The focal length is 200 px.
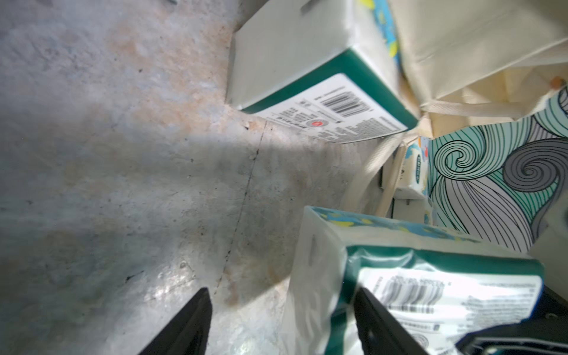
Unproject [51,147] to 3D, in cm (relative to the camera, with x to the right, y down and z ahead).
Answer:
(-9.6, -1.3, 8.4)

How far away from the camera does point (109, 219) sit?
0.097 meters

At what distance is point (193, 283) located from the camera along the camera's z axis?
0.125 metres

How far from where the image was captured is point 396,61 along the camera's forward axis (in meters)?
0.120

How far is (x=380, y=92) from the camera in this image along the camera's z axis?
114 mm

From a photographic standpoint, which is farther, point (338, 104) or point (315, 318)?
point (338, 104)

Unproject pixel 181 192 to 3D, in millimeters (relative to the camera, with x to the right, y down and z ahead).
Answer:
(-59, 7, 120)

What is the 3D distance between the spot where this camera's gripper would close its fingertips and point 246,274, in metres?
0.066

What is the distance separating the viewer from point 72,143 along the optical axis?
0.088 m

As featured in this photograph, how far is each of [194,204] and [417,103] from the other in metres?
0.168

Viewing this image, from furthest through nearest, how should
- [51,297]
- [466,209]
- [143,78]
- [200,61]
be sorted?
[466,209] → [200,61] → [143,78] → [51,297]

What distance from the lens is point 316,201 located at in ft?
0.710

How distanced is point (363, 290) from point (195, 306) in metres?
0.071

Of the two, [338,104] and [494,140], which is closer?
[338,104]

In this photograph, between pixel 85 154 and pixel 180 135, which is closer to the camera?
pixel 85 154

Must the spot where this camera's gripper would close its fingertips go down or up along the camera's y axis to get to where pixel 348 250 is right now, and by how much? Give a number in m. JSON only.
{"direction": "up", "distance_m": 0.021}

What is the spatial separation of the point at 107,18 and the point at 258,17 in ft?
0.257

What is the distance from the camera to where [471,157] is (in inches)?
23.79

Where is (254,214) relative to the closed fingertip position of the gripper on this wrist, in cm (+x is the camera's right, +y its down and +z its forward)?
(-2.1, -2.6, 6.3)

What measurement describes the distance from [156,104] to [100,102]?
23 millimetres

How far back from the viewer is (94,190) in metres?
0.093

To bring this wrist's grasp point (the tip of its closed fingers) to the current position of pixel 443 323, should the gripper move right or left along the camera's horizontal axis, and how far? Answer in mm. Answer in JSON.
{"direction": "right", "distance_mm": 93}

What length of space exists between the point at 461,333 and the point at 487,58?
0.493 feet

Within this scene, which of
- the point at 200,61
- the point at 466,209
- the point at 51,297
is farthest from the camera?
the point at 466,209

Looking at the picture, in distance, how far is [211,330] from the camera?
0.133m

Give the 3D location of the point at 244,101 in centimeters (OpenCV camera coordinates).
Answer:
(-2.3, -4.9, 13.0)

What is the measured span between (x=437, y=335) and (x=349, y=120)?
0.450 feet
